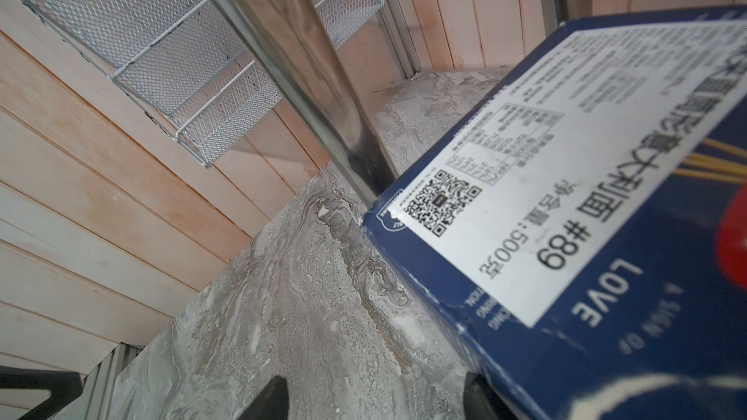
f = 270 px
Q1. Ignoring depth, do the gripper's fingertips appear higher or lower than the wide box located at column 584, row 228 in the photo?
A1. Lower.

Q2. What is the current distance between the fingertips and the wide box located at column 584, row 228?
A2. Roughly 80 mm.

